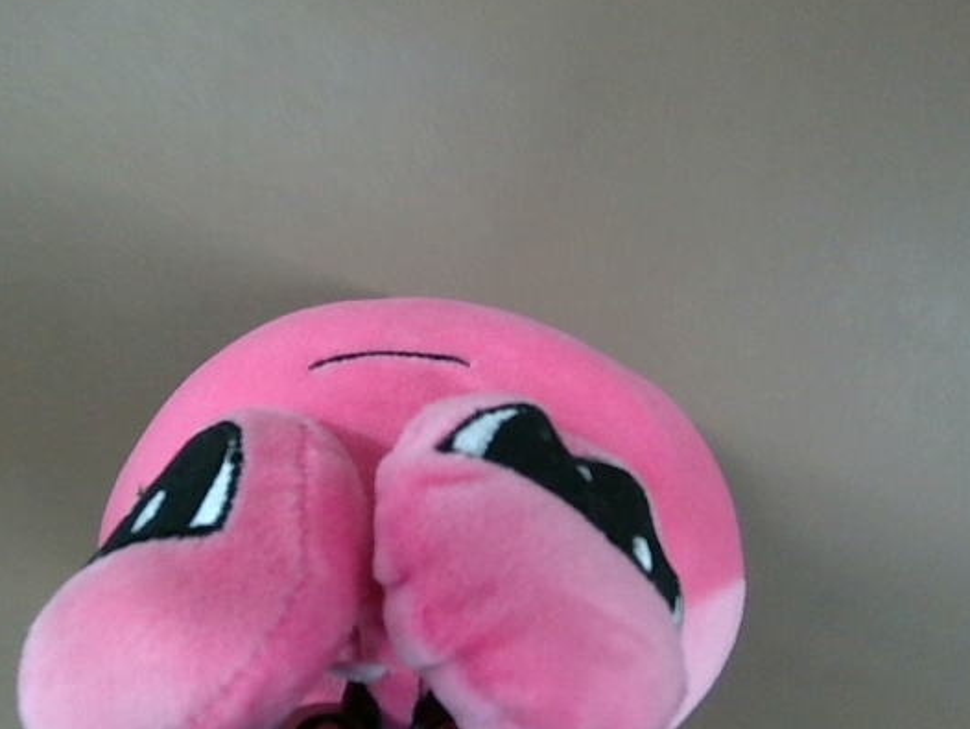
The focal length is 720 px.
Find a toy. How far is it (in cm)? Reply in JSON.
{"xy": [404, 497], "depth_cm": 11.2}
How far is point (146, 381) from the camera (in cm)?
28.4
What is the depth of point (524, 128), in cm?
25.8
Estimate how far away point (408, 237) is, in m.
0.268
